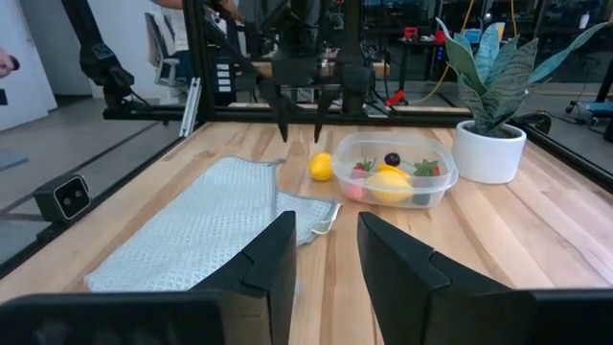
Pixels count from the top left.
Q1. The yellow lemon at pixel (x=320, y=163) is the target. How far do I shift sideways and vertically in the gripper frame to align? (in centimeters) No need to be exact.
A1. 1 cm to the right, then 10 cm down

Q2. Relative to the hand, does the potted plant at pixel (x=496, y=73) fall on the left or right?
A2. Right

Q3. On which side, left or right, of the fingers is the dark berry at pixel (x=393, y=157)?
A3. Right

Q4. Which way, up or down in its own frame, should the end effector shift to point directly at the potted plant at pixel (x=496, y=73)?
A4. Up

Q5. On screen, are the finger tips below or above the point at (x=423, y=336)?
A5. Above

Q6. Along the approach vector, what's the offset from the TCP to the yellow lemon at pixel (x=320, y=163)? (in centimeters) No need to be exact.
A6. About 35 cm

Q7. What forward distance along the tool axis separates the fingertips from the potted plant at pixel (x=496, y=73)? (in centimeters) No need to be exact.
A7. About 34 cm

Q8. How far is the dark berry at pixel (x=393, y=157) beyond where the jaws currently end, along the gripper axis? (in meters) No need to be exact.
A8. About 0.38 m

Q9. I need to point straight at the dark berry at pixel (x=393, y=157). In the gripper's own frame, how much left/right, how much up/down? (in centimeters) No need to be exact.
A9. 13 cm to the right, then 10 cm down

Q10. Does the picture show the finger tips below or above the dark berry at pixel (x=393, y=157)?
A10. Below

